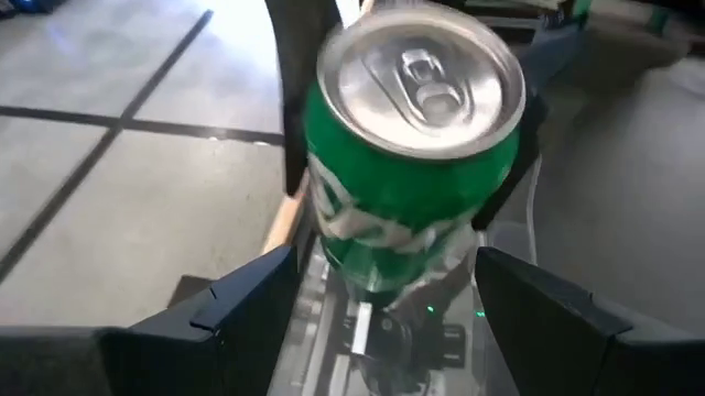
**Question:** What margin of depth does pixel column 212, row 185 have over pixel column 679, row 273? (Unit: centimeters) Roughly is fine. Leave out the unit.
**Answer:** 115

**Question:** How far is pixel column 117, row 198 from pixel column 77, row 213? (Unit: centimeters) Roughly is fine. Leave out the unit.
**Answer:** 15

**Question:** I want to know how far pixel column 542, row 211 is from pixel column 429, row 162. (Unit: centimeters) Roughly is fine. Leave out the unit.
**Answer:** 29

